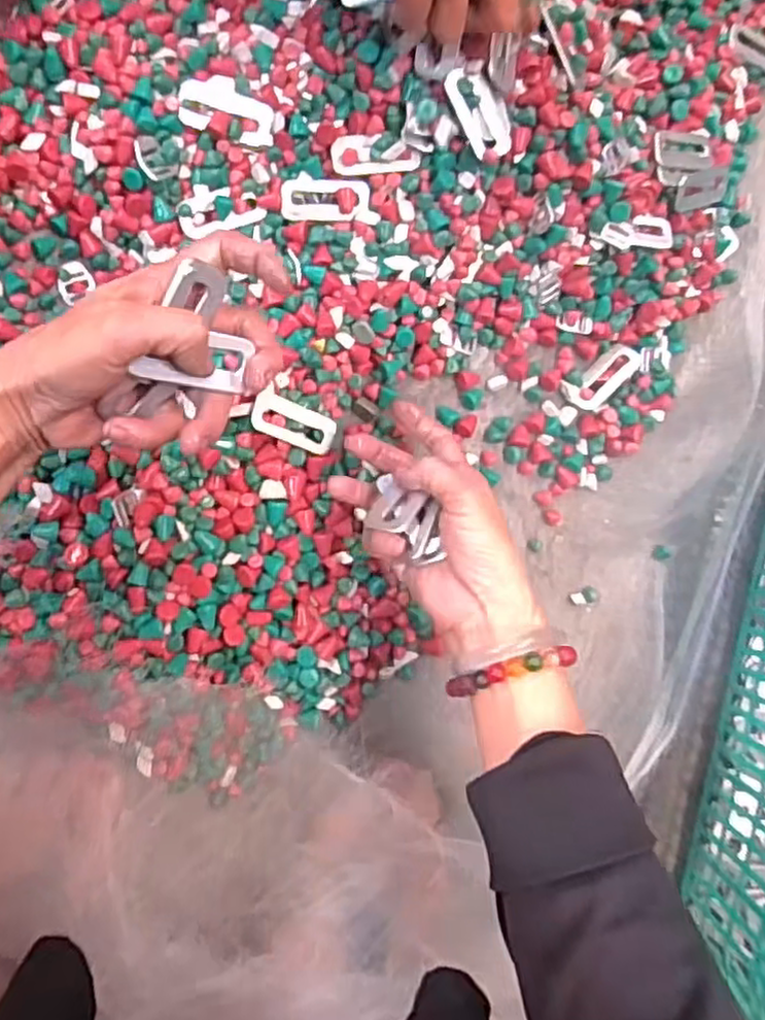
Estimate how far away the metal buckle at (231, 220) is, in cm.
47.4
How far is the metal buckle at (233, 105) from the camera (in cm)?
45.8
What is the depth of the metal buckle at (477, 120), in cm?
44.6
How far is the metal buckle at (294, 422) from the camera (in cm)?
47.3
